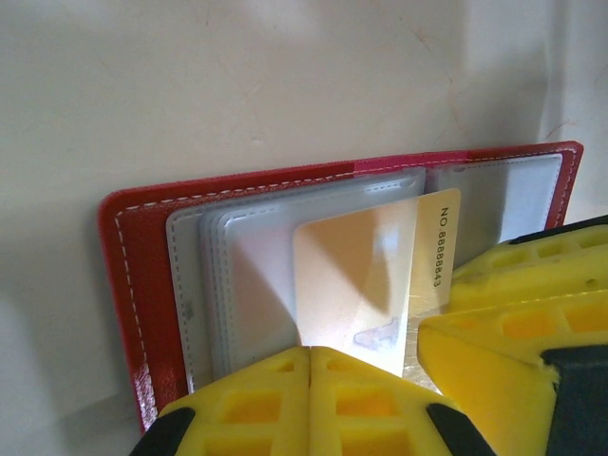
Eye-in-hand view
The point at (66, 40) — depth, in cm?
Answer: 5.9 cm.
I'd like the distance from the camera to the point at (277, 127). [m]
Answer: 0.082 m.
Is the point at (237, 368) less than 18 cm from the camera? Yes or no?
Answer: Yes.
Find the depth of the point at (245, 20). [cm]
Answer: 7.2 cm.
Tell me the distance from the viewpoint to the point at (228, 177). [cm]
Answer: 7.8 cm.
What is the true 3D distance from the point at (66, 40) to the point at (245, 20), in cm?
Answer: 3.1 cm.
